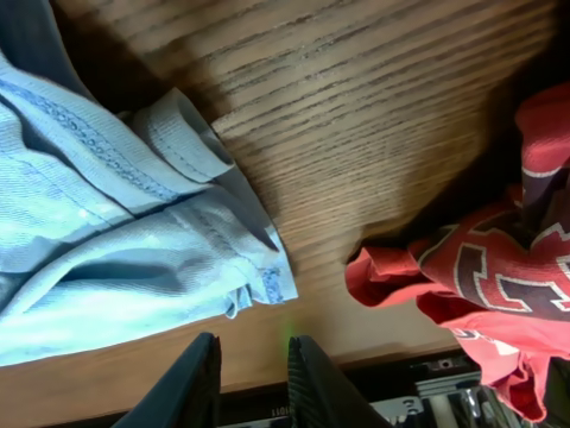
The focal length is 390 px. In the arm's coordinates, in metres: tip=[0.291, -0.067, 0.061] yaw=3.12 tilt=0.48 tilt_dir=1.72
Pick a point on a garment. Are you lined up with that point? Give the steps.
Garment: pixel (524, 268)
Spot straight below the gripper: (238, 180)
Offset right in the picture ≈ 0.079 m
Offset up in the picture ≈ 0.003 m
Picture right, in the arm's axes = (cos(yaw), sin(yaw)) = (cos(3.12), sin(3.12)) = (-1.000, 0.022)
Picture up, in the arm's axes = (-sin(yaw), cos(yaw)) = (-0.022, -1.000)
Move = offset right * picture right + offset up * picture up = 0.079 * (-1.000, 0.022) + 0.003 * (-0.022, -1.000) = (-0.079, -0.001) m
New position = tip + move = (0.291, -0.067) + (-0.079, -0.001) = (0.212, -0.068) m
Distance to move = sqrt((-0.079)^2 + (-0.001)^2) = 0.079 m
Lined up (within 0.02 m)? 0.079 >= 0.02, so no
